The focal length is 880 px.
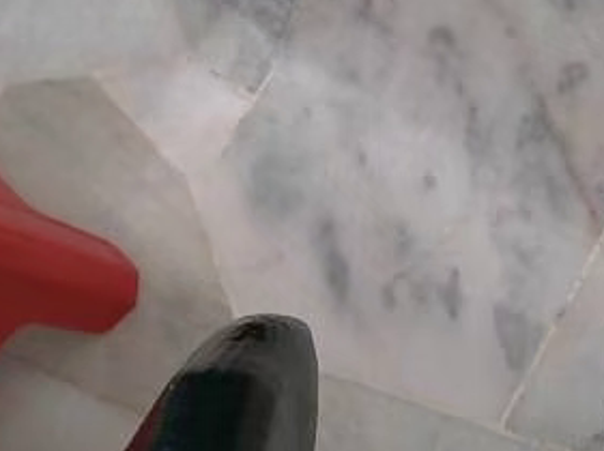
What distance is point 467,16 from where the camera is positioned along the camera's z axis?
747 millimetres

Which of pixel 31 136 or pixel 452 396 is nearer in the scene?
pixel 452 396

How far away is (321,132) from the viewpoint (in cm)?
75.2

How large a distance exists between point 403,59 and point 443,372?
26.9 cm

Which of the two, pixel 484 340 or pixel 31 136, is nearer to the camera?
pixel 484 340

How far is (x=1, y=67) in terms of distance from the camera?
2.803 ft

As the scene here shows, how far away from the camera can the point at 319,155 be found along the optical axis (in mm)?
747

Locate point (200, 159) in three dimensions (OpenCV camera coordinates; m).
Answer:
(-0.085, -0.056, 0.774)

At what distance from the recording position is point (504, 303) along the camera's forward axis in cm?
67.8

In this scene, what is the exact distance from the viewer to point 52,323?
0.705 metres

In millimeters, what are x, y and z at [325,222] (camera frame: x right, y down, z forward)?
(21, -2, 730)

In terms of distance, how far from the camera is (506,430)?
65.3cm

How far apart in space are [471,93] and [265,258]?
0.220m

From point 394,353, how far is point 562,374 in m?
0.132

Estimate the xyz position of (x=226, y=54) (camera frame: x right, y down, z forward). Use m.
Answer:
(-0.064, -0.150, 0.795)

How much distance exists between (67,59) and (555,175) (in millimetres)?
453

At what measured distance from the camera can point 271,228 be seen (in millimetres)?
741

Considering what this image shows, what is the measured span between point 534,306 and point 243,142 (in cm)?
28.3

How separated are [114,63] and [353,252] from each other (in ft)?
0.944

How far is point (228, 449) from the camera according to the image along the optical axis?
2.64 inches
